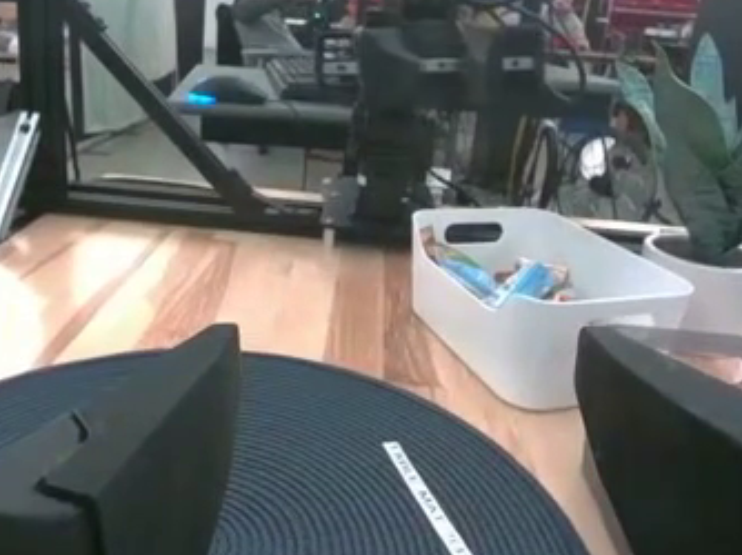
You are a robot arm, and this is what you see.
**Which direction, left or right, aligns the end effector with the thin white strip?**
right

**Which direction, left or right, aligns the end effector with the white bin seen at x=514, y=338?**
right

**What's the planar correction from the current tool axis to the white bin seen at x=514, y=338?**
right: 10 cm, down: 18 cm

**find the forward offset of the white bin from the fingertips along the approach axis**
32 cm

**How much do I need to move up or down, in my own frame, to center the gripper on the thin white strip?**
down: 21 cm

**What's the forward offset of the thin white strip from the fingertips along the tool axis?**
22 cm

